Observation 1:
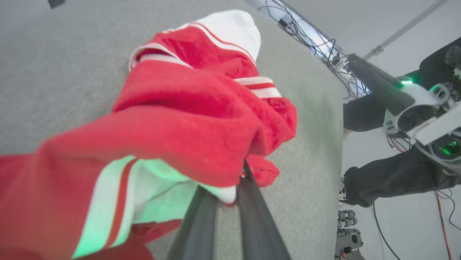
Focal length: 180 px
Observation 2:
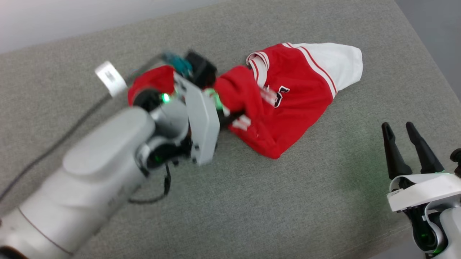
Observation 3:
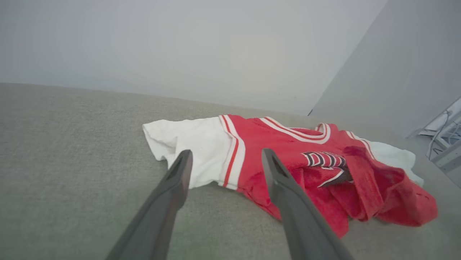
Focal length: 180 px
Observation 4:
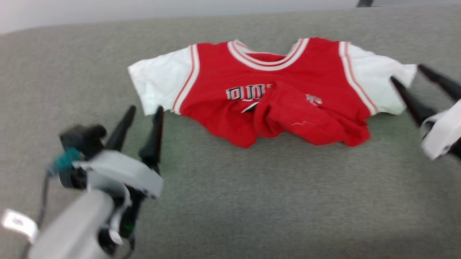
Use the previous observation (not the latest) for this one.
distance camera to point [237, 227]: 176 millimeters
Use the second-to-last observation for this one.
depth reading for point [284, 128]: 308 millimeters
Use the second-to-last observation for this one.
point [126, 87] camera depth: 440 millimeters
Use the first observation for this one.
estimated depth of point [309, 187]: 250 millimeters
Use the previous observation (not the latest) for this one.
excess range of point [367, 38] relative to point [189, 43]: 116 millimeters
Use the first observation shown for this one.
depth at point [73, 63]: 187 millimeters
